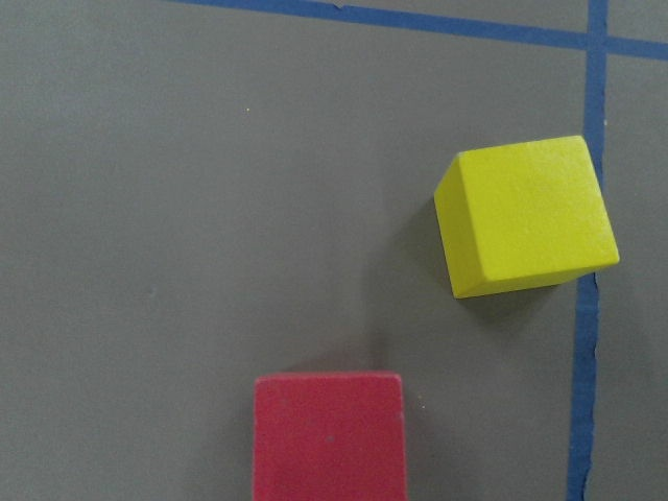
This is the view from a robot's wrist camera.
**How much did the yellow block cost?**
I can't tell the yellow block's price from a photo.

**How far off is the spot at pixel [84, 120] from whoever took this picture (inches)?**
Somewhere near 9.4 in.

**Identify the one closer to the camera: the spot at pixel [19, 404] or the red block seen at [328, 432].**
It's the red block seen at [328, 432].

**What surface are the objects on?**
A gray surface with blue tape lines

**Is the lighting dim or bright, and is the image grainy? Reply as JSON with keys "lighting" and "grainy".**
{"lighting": "dim", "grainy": true}

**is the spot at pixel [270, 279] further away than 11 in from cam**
no

